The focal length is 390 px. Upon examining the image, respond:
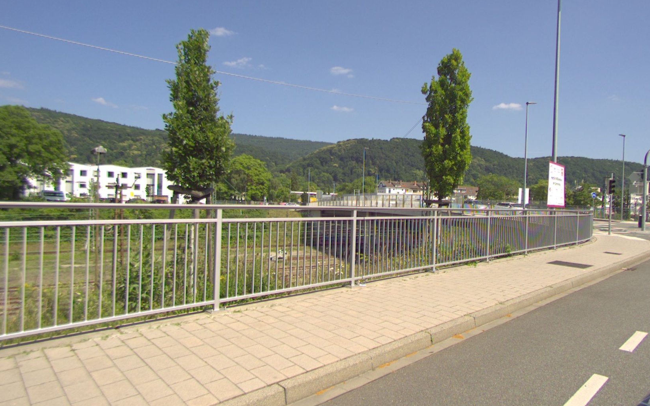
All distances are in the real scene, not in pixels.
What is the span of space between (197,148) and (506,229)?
825 centimetres

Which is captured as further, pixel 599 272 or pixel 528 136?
pixel 528 136

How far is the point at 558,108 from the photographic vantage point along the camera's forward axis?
45.2ft

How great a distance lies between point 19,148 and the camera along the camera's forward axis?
208 ft

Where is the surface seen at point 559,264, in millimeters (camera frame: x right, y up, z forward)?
(5796, -1456, 9540)

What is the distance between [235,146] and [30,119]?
8242 cm

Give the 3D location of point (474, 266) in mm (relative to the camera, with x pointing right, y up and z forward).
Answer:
(3424, -1395, 8875)

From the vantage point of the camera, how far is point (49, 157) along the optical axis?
6695 centimetres

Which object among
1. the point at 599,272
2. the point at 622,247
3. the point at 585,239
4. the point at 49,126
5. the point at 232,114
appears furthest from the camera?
the point at 49,126

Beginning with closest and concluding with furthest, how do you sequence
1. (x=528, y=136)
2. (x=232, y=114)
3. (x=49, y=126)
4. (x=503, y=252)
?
(x=232, y=114) → (x=503, y=252) → (x=528, y=136) → (x=49, y=126)

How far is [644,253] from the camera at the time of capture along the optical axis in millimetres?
12370

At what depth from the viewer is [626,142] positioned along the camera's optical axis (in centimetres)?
4247

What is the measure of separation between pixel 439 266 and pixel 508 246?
8.45 feet

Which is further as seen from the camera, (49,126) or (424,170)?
(49,126)

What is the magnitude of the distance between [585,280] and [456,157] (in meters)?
4.15

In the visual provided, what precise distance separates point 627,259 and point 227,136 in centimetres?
1148

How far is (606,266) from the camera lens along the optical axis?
9.50 m

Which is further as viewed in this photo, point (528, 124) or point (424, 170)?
point (528, 124)

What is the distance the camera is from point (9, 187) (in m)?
73.6

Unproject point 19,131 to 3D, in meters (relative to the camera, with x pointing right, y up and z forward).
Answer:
(-49.31, 11.12, 65.10)

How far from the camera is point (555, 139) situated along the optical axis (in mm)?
13712

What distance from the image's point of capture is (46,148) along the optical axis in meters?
67.9

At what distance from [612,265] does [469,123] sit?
4.94 metres
